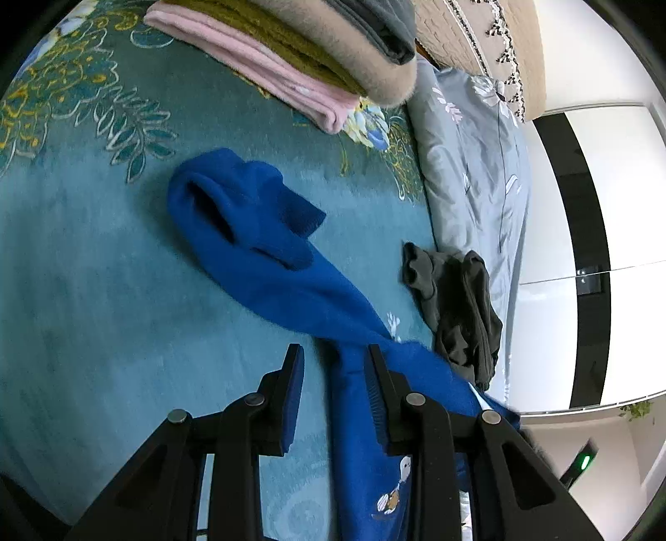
| point (257,265) range from camera | 16 cm |
| distance from point (253,383) to point (316,295) | 8 cm |
| depth margin point (365,151) over point (187,229) | 22 cm |
| point (253,383) depth | 18 cm |
